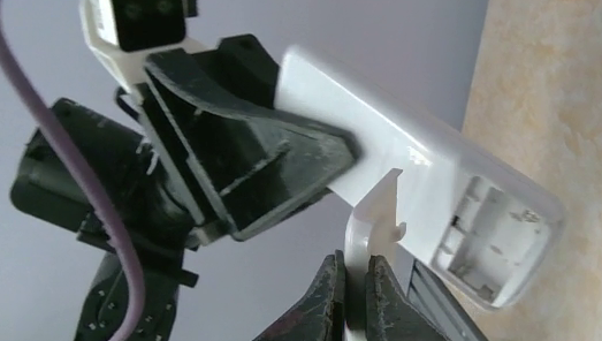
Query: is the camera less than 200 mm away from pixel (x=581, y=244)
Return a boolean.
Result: False
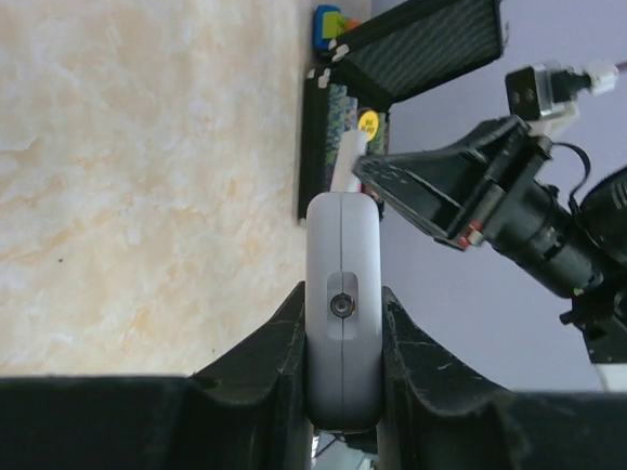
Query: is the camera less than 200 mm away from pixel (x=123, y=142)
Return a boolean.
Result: False
